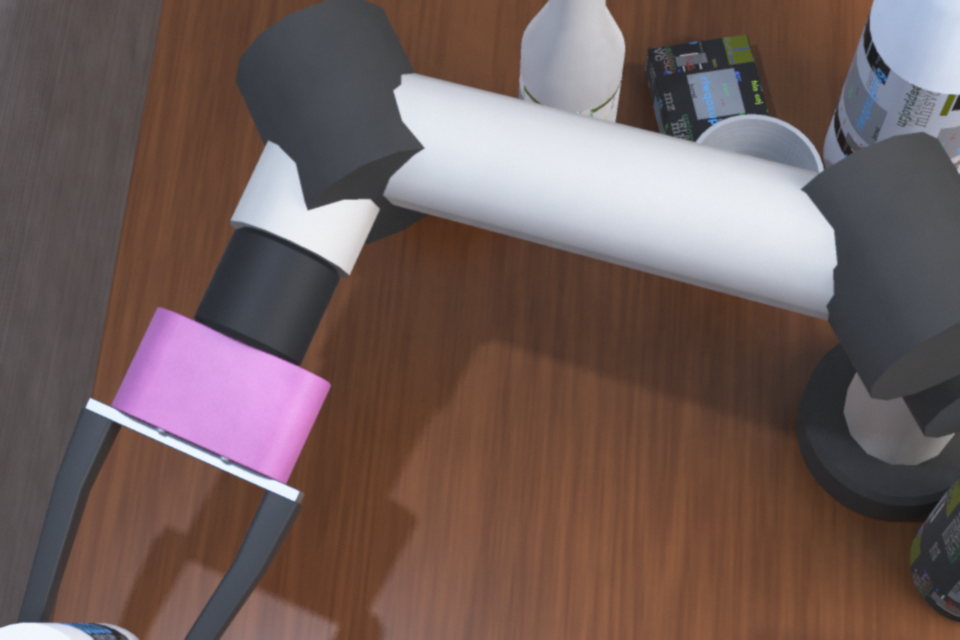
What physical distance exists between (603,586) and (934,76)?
34.7 centimetres

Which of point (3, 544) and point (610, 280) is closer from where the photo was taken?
point (610, 280)

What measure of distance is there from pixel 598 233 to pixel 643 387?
281 mm

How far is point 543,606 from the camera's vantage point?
109.7cm

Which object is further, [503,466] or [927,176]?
[503,466]

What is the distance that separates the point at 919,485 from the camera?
109.1 cm

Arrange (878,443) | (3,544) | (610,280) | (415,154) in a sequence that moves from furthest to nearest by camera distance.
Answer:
(3,544) → (610,280) → (878,443) → (415,154)

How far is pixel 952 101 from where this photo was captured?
106.5cm

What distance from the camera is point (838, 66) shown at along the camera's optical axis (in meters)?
1.245

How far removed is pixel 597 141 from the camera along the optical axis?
34.93 inches

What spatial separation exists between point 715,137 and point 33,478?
781 millimetres

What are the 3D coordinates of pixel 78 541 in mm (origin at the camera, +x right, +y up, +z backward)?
(-237, -131, -1111)

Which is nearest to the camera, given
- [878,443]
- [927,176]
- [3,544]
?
[927,176]

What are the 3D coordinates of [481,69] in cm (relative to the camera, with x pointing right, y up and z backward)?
(0.1, 16.5, -124.3)

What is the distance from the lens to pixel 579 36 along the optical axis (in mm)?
1048

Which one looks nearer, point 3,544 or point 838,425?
point 838,425

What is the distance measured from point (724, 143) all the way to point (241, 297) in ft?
1.225

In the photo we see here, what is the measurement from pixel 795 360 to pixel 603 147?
0.324m

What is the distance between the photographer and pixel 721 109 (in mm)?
1200

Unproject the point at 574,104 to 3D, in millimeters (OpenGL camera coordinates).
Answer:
(55, 125, -1089)

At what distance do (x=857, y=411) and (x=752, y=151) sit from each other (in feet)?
0.603

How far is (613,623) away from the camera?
1093 millimetres

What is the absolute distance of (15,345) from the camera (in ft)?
5.125
